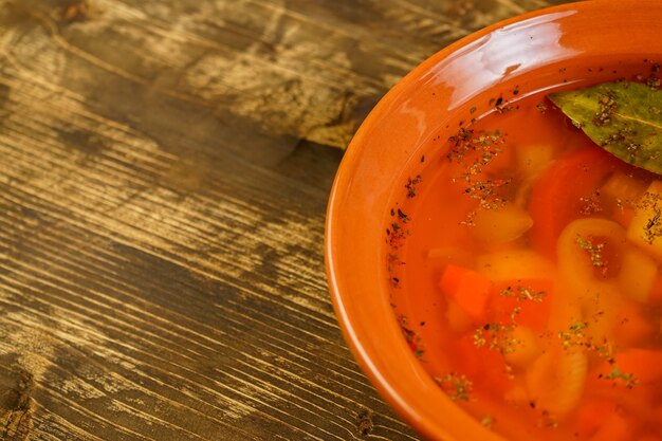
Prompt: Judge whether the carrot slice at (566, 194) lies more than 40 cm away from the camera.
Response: nope

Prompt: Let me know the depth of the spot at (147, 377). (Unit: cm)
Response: ~31.4 cm

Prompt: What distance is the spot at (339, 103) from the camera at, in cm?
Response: ~36.0 cm

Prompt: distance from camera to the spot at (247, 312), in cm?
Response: ~32.3 cm

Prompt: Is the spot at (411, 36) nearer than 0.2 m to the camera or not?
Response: nope

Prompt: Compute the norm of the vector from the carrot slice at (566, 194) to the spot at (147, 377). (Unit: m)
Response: ~0.117 m

